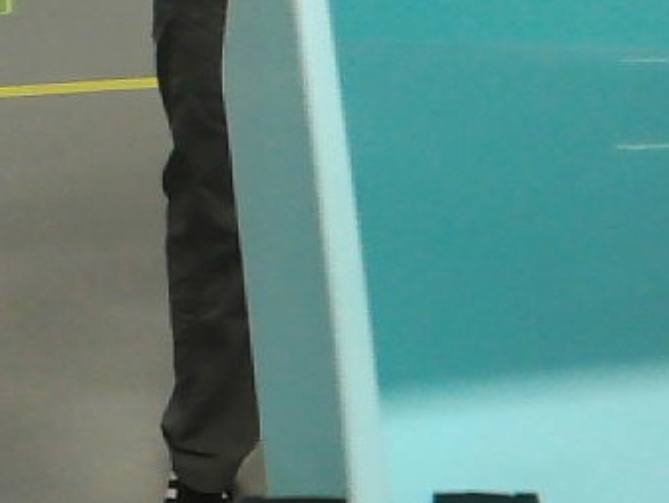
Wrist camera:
the spot at (558, 350) distance from lens	240 millimeters
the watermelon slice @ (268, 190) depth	not found
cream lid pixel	can't see any cream lid
measured depth of the spot at (338, 34)	255 millimeters
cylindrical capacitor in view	nope
